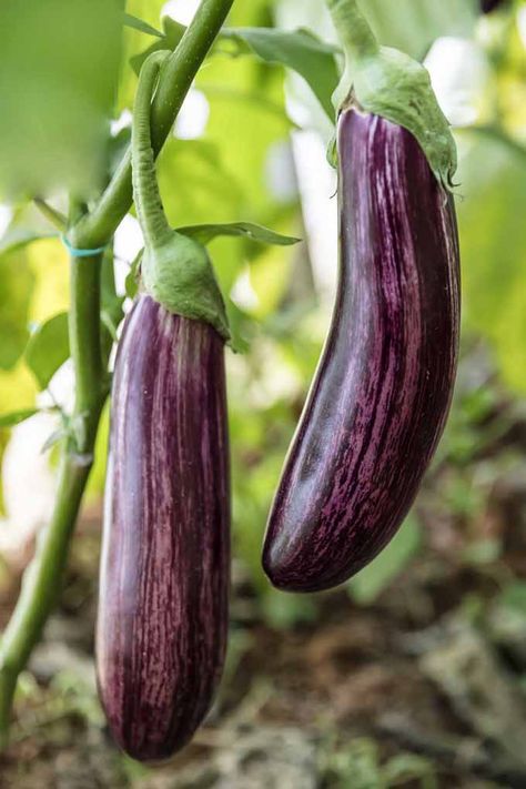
viewer distance to the green calyx located at 163,244: 59.8 centimeters
pixel 1,676 vs the eggplant located at 373,363 closest: The eggplant located at 373,363
sensor-to-green leaf located at 238,231 distance: 63.6 centimeters
additional distance pixel 62,519 beyond the striped eggplant located at 163,485: 9.6 centimeters
real distance the curved stem located at 145,158 to the green leaf located at 238,231: 7.1 centimeters
pixel 157,432 to the green calyx located at 163,244 straight line: 6.9 centimeters
pixel 1,676 distance from the striped eggplant located at 163,485: 16.5 centimeters
viewer distance to the curved stem located at 145,158: 57.5 centimeters
